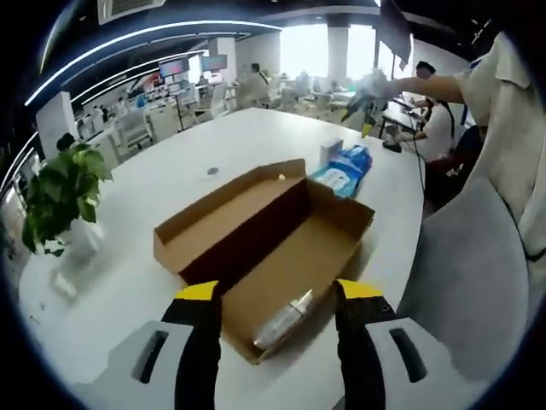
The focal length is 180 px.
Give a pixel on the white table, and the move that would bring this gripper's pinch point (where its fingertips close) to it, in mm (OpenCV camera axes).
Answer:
[171,188], offset (-336, -98, 363)

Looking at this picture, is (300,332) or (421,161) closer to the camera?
(300,332)

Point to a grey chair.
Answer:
[461, 282]

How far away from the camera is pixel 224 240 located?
251mm

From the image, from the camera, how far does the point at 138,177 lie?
1.820ft

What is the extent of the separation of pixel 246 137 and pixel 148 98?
5.79m

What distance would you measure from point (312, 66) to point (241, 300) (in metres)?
5.51

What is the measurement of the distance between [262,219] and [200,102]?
5031 mm

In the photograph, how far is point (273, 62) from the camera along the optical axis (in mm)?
4305

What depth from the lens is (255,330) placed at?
0.22 metres

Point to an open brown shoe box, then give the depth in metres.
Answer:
(264, 248), 0.328 metres

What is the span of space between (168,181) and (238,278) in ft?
1.41

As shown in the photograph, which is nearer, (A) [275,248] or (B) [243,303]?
(B) [243,303]

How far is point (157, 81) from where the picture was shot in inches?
155.30

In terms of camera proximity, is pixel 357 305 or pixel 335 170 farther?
pixel 335 170

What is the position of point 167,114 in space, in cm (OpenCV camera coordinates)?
(-182.0, -143.8, 225.2)

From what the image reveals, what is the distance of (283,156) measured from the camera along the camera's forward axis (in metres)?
0.60

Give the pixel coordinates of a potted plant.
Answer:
(60,192)

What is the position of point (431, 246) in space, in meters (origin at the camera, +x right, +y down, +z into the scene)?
(0.340, 0.096, 0.289)

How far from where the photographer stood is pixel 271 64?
4365mm

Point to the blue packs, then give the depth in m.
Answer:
(341, 171), 0.475 m

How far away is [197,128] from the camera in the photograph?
910 millimetres
